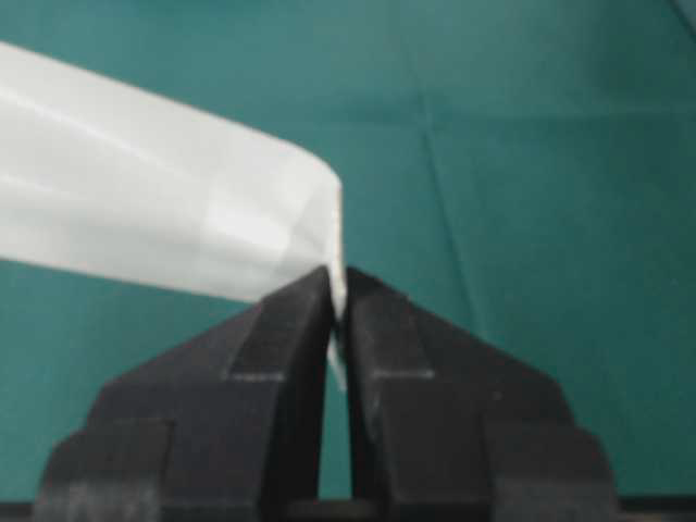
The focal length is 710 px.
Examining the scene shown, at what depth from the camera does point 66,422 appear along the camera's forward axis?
28.6 cm

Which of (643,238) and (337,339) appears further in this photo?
(643,238)

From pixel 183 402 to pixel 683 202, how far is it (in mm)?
371

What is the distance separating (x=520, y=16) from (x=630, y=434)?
0.330m

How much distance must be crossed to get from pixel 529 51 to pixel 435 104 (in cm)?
10.1

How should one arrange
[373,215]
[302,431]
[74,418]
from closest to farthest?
[302,431] → [74,418] → [373,215]

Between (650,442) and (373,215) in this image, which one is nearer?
(650,442)

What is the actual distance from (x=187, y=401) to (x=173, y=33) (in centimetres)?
43.3

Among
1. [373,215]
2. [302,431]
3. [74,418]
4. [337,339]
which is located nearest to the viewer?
[302,431]

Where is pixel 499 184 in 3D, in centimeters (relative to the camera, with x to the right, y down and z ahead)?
(8.5, -4.8, 38.7)

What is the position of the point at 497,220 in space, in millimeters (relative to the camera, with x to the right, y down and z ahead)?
(81, -27, 370)

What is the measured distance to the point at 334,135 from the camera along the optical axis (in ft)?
1.320

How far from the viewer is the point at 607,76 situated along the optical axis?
0.465 meters

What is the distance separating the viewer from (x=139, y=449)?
0.077 m

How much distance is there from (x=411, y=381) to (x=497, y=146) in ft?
1.110

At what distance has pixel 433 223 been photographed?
0.365 metres

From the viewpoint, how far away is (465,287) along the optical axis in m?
0.341

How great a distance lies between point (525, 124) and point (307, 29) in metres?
0.166

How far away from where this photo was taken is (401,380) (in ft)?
0.293

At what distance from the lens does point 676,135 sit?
424mm

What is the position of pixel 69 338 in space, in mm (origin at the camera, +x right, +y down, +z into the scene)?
(-120, 29, 309)

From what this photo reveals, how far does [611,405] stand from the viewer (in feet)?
1.011

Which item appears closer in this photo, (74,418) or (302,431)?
(302,431)
